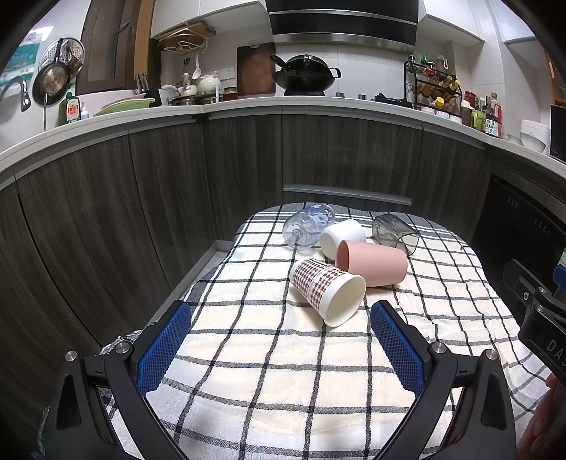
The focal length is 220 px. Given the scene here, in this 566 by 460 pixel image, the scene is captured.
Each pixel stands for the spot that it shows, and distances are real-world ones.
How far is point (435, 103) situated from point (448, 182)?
537 millimetres

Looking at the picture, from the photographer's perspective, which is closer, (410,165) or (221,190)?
(410,165)

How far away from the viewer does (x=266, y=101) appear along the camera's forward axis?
0.747m

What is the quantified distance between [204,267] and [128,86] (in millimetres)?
1227

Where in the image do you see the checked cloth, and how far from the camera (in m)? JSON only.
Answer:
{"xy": [269, 372], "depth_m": 0.210}

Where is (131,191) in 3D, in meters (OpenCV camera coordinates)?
(-0.478, -0.157, 0.565)

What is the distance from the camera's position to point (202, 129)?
87.9cm

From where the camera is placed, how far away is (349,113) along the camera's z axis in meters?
0.720

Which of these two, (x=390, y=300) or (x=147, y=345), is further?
(x=390, y=300)

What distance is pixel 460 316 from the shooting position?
24.4 centimetres

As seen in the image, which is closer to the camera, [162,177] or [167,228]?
[162,177]

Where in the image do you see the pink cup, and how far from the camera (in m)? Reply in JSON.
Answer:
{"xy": [371, 264], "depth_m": 0.291}

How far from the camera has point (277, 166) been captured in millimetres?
913

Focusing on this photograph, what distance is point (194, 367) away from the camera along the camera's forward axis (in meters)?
0.207

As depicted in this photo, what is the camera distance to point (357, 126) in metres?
0.742

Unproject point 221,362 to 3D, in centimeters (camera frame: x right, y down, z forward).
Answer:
(-6.9, 14.2, 21.7)

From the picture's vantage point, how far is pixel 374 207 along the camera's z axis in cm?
89.4

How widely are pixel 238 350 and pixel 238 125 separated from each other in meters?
0.893

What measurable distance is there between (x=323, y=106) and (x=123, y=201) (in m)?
0.796
